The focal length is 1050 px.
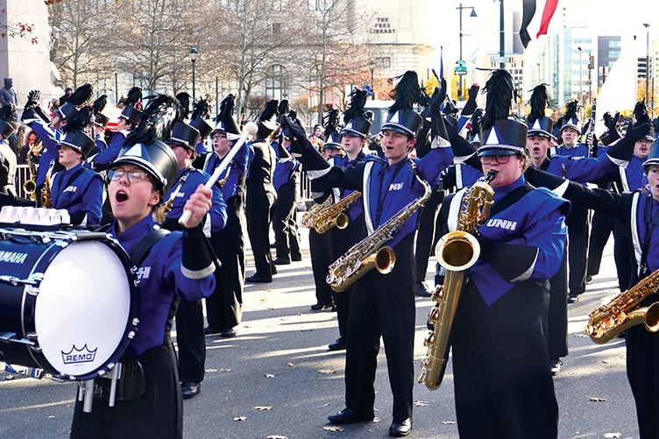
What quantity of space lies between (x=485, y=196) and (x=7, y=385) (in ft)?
15.9

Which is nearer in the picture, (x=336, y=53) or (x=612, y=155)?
(x=612, y=155)

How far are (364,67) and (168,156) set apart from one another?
4971 centimetres

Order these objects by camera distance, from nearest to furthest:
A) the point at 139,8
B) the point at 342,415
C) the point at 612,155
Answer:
1. the point at 342,415
2. the point at 612,155
3. the point at 139,8

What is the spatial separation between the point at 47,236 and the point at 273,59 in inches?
1833

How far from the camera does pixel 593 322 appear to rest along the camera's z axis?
20.1ft

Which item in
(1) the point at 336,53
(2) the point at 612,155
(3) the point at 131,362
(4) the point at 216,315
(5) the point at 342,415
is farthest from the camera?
(1) the point at 336,53

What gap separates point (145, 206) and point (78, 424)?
951 mm

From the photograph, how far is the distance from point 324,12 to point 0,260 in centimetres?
5199

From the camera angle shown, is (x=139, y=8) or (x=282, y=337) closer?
(x=282, y=337)

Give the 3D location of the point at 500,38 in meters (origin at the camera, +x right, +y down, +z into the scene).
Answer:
(4.29, -4.54, 26.16)

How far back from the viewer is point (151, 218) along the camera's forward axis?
4539 mm

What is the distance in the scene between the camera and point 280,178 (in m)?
15.6

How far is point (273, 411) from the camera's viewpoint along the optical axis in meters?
7.64

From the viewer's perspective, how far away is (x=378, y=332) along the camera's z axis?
7.11 metres

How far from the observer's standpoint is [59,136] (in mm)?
12195

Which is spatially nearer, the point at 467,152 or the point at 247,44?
the point at 467,152

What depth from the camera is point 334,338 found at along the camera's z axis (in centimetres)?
1035

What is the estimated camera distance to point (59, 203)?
341 inches

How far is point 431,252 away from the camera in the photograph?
51.9ft

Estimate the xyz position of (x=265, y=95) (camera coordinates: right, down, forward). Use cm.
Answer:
(-370, -719, 6081)

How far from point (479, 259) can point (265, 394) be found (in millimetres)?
3436

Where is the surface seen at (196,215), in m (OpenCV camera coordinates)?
(-0.50, -0.02, 3.95)
